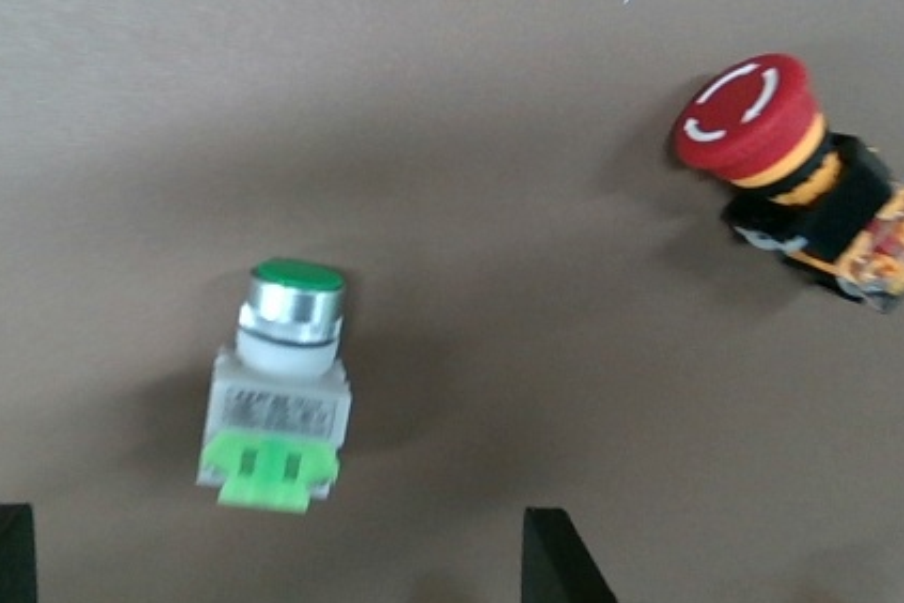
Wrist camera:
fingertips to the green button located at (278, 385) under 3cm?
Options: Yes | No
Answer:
No
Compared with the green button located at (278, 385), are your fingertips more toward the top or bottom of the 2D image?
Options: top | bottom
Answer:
bottom
